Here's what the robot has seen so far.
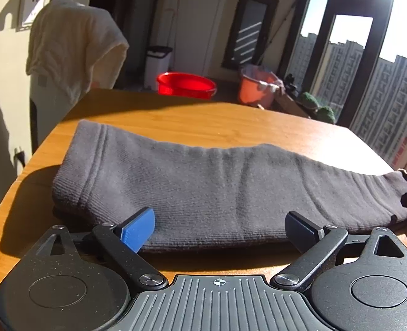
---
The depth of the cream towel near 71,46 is 30cm.
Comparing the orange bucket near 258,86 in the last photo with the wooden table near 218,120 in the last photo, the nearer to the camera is the wooden table.
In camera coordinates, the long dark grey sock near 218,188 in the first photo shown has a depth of 20cm.
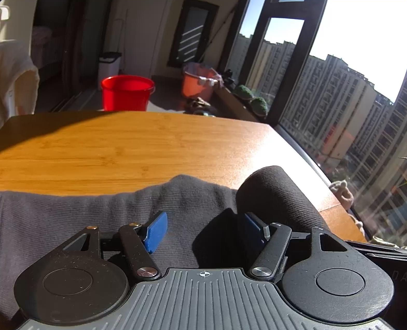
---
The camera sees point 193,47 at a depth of 211cm.
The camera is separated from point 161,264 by 13cm.
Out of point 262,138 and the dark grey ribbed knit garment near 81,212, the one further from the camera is point 262,138.
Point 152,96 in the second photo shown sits 181cm from the camera.
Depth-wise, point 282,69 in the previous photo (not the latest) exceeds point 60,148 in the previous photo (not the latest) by 212cm.
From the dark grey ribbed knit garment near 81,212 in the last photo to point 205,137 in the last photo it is 23cm.
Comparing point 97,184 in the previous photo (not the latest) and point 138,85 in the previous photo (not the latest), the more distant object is point 138,85 in the previous photo (not the latest).
